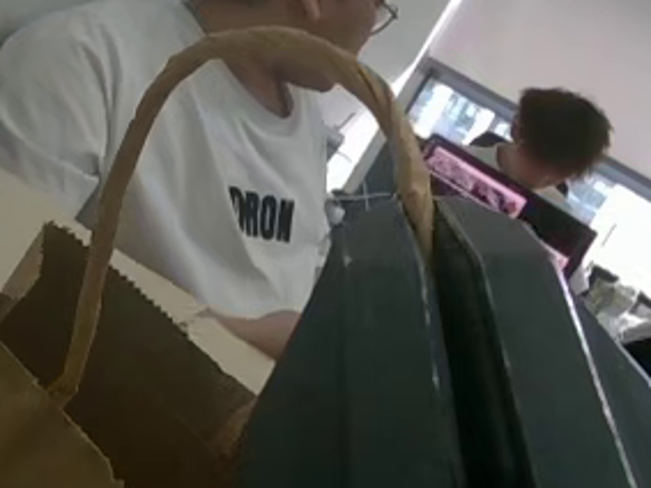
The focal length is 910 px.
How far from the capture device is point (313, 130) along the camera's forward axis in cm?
112.6

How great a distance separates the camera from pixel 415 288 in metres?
0.07

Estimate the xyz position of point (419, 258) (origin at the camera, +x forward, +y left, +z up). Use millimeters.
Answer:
(78, -8, -1)

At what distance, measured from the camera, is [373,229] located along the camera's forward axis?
0.269ft

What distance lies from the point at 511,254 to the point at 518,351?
0.042ft

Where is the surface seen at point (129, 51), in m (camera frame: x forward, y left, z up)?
(0.999, 0.220, 0.215)

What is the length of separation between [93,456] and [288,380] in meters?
0.09

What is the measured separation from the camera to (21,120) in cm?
96.1

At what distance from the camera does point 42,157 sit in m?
0.95

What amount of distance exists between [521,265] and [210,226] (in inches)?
36.95

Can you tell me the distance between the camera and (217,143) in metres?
1.00

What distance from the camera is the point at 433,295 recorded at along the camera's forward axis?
0.07 metres

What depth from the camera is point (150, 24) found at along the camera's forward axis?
1.02m

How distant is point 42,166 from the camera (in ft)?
3.11

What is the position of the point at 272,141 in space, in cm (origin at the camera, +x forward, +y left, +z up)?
(106.6, 6.4, 12.1)
